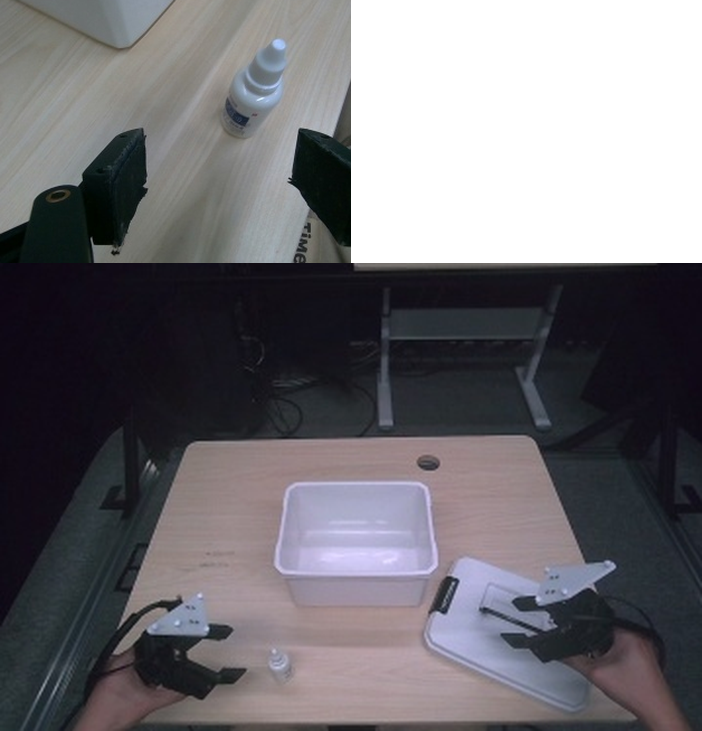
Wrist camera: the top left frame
<question>Ignore everything else; how wide is the small white dropper bottle @ column 252, row 92 (centimeters)? Digits only.</question>
<answer>2.9</answer>
<question>Along the viewing direction, how far away is the small white dropper bottle @ column 252, row 92 (centimeters)? Digits only.</question>
<answer>13.7</answer>
